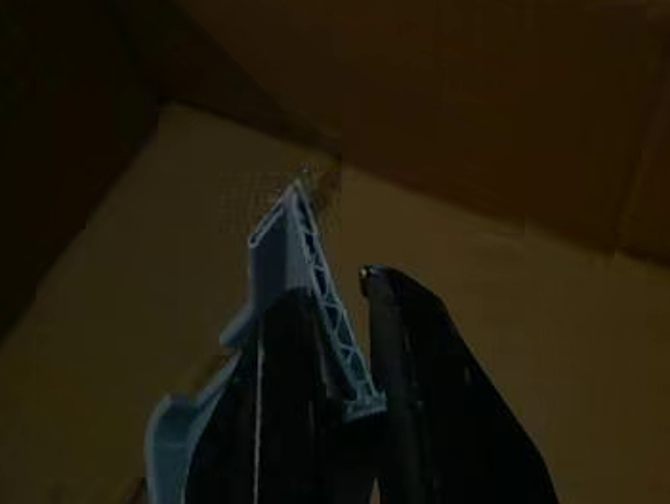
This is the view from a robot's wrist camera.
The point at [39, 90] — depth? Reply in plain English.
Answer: The camera sees the point at [39, 90] at a depth of 45.7 centimeters.
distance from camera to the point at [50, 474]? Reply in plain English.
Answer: The camera sees the point at [50, 474] at a depth of 43.2 centimeters.
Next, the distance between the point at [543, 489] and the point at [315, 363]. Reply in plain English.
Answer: The point at [315, 363] lies at a distance from the point at [543, 489] of about 2.6 centimeters.
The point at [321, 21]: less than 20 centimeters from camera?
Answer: No
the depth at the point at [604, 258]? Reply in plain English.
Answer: The range from the camera to the point at [604, 258] is 43.9 centimeters.
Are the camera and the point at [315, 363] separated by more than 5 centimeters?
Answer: Yes
